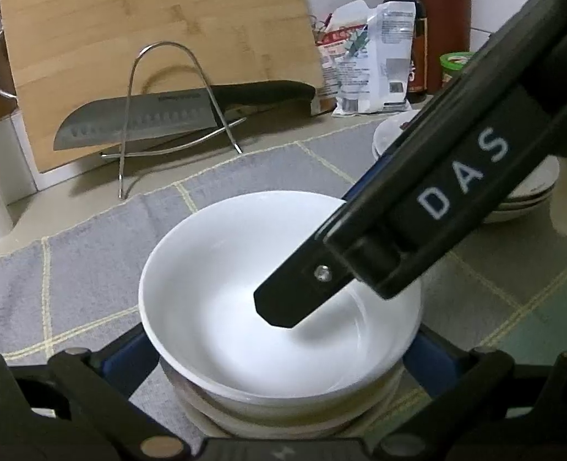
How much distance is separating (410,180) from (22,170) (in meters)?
0.504

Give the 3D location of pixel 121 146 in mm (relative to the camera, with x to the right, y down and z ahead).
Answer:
(-168, -87, 398)

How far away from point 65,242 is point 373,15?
450 millimetres

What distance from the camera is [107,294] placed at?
0.966ft

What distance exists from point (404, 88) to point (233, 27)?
23.9 cm

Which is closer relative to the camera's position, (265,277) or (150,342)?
(150,342)

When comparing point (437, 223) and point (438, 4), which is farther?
point (438, 4)

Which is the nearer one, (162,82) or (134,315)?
(134,315)

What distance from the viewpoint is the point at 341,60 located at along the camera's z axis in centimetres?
49.5

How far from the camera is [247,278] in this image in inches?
7.70

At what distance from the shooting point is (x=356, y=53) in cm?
49.1

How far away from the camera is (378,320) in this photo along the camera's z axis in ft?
0.550

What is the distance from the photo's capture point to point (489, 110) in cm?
6.2

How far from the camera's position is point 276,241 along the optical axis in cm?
19.7

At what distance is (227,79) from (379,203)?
403 millimetres

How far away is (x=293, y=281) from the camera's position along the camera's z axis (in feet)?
0.373

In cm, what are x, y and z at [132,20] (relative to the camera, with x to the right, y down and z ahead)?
(-15.9, -22.2, 37.2)

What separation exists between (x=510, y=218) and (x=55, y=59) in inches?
17.74

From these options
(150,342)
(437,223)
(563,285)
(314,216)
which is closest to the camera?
(437,223)

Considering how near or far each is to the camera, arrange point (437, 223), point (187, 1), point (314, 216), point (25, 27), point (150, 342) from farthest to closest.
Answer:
point (187, 1) > point (25, 27) > point (314, 216) > point (150, 342) > point (437, 223)

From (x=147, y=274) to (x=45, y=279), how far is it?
0.737 feet

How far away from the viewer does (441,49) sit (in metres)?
0.536

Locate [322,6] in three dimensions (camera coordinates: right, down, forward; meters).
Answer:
(0.058, -0.330, 0.541)
